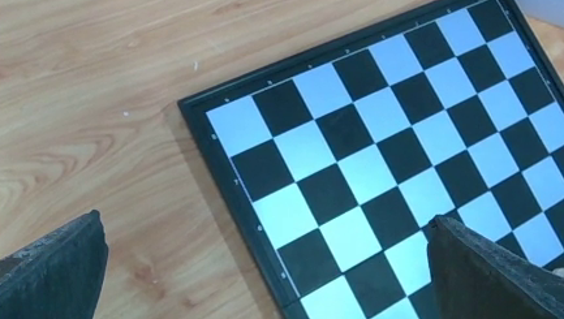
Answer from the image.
Tell me the distance from the camera to point 278,202.
[A] 33.9 inches
[B] 15.5 inches
[B] 15.5 inches
Compared with point 425,24, is point 185,181 farther from the camera?
[A] No
[B] Yes
[A] No
Given point 405,3 and point 268,289, return the one farther from the camera.
[A] point 268,289
[B] point 405,3
[B] point 405,3
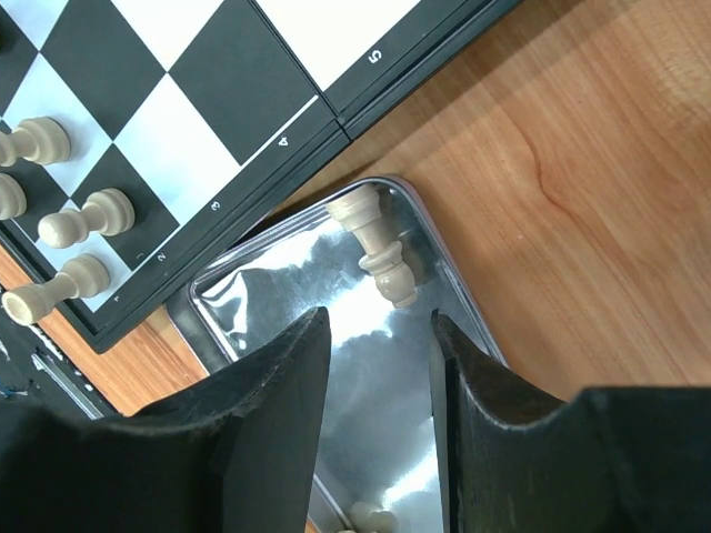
Tell me the distance from the camera to point 360,267.
[A] 3.8 inches
[B] 6.2 inches
[B] 6.2 inches
Compared with point 627,271, is point 351,486 farther from the camera?
[A] No
[B] Yes
[B] Yes
Given point 628,184 and point 566,453, return the one farther from the camera.
[A] point 566,453
[B] point 628,184
[B] point 628,184
